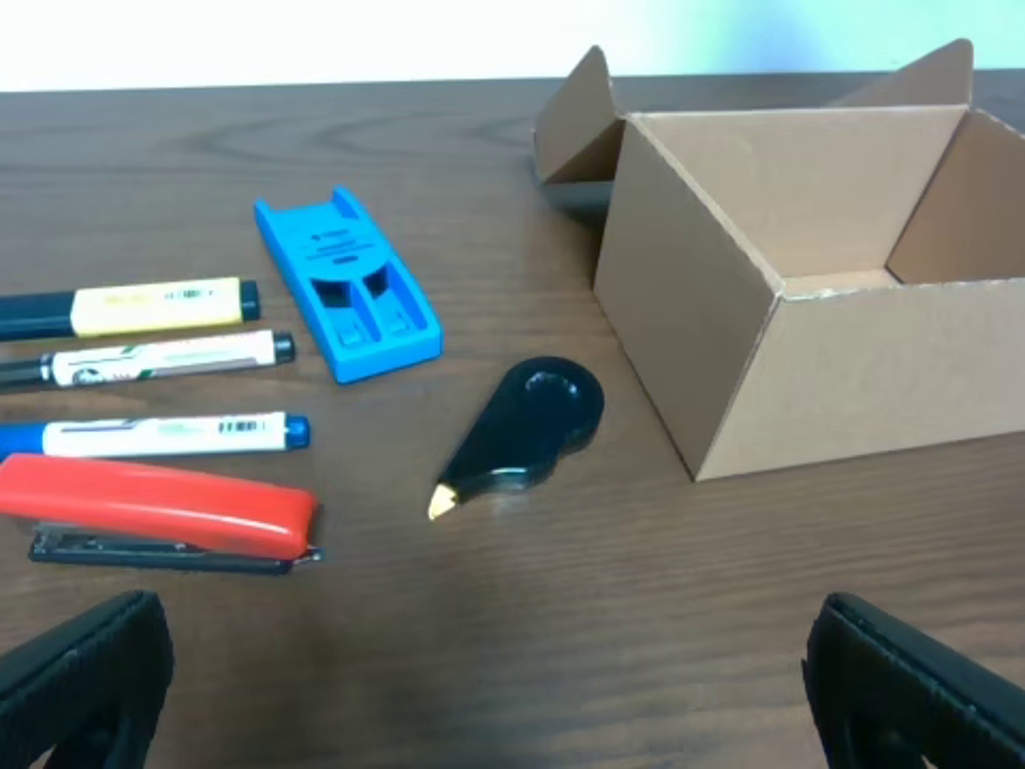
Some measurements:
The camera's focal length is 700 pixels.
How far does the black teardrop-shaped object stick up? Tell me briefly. It's 1.8cm tall.
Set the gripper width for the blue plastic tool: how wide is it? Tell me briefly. 5.5cm or so.
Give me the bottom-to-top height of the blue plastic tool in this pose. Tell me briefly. I'd say 2.8cm.
